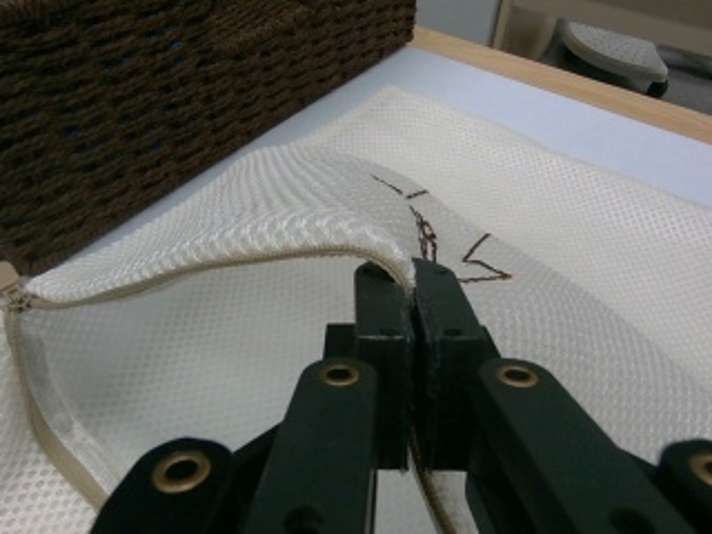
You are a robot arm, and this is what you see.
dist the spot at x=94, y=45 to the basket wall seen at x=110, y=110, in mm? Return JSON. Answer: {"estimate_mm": 30}
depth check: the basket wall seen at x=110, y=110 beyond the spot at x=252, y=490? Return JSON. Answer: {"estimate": true}
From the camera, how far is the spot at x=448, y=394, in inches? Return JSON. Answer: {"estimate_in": 3}
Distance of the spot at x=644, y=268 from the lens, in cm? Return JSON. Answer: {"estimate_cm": 26}
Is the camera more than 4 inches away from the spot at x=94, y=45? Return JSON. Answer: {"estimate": true}
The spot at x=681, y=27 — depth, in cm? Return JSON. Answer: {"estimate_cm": 115}
